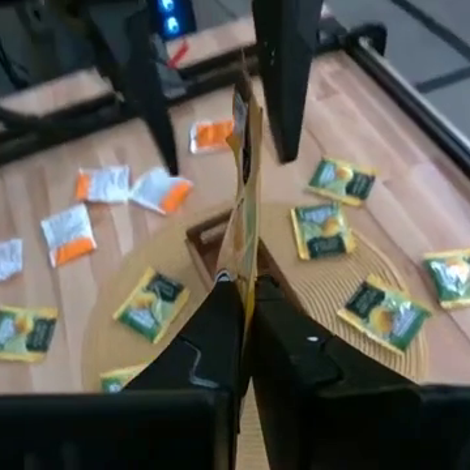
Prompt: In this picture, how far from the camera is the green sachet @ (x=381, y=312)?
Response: 449 mm

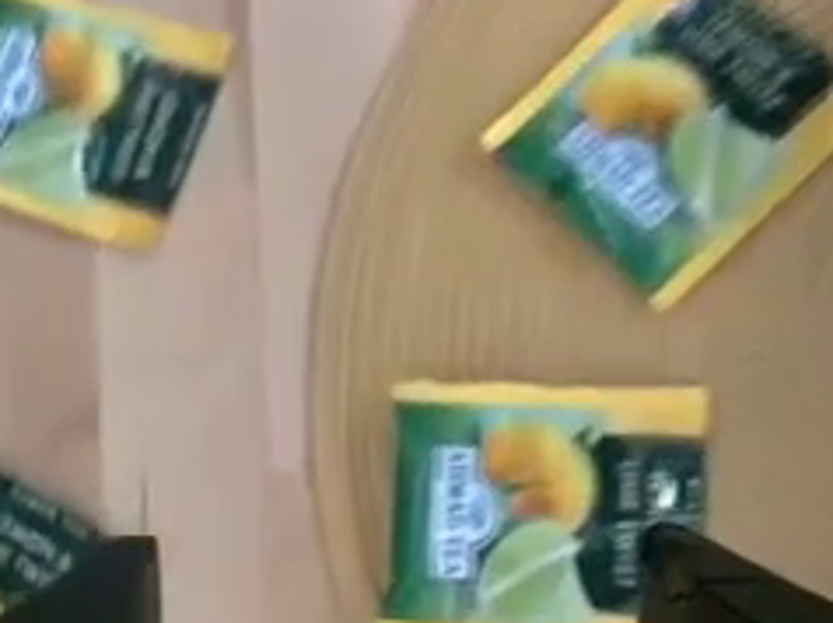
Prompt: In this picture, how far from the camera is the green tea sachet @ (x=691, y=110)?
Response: 285 mm

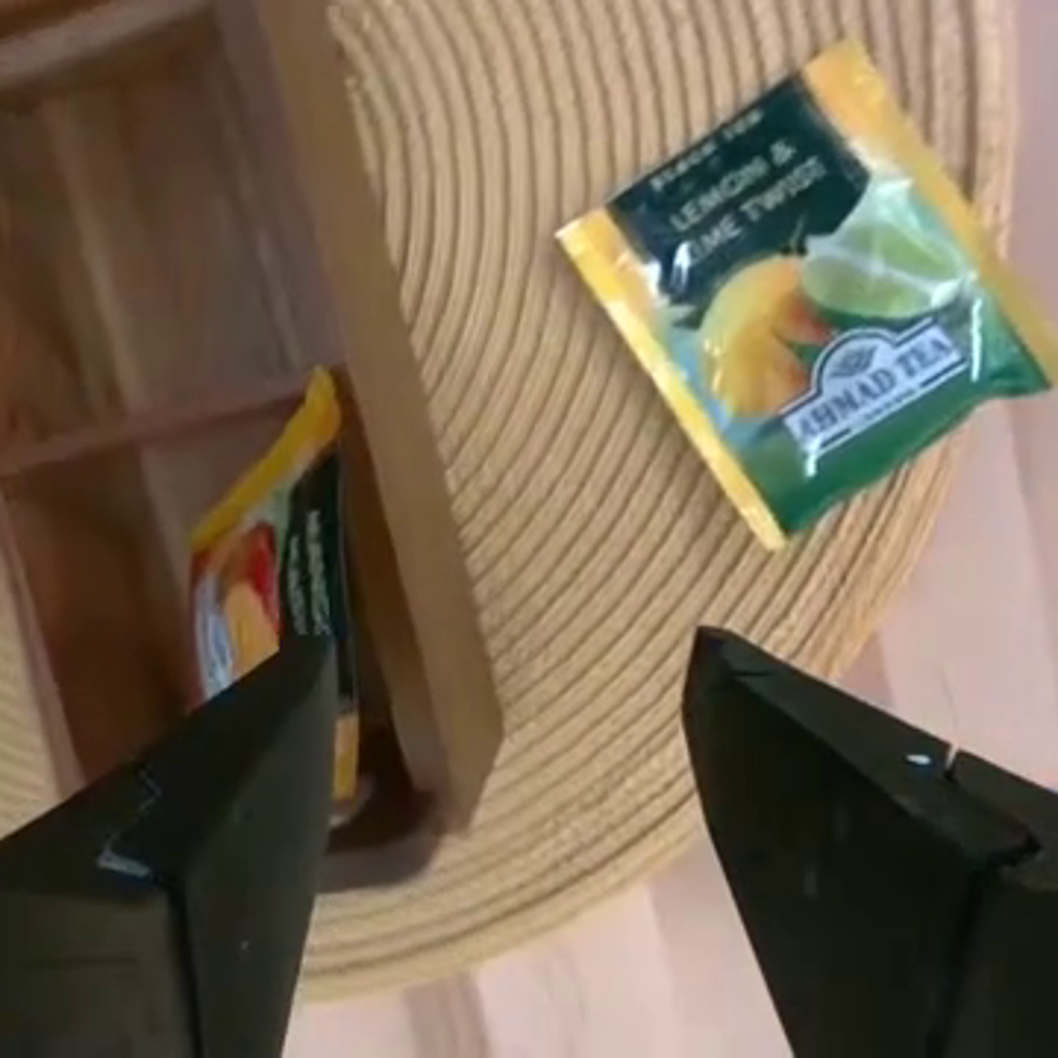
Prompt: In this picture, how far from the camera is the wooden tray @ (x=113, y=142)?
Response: 204 mm

